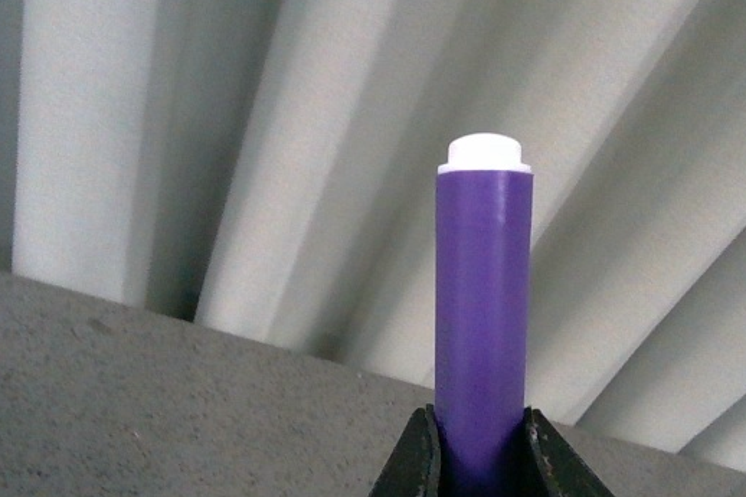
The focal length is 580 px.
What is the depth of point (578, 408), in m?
0.48
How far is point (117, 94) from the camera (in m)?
0.29
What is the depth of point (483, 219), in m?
0.09
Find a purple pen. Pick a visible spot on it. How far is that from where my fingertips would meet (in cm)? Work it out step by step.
Where the fingertips would meet: at (470, 432), depth ≈ 10.2 cm
Purple pen: at (486, 180), depth ≈ 8.6 cm
Ahead = object depth - fingertip depth = 8.6 - 10.2 = -1.6 cm
Right of the fingertips ≈ 0.1 cm
Down from the fingertips ≈ -4.1 cm
Distance = sqrt(ahead^2 + right^2 + down^2) = sqrt((-1.6)^2 + 0.1^2 + (-4.1)^2) = 4.4 cm
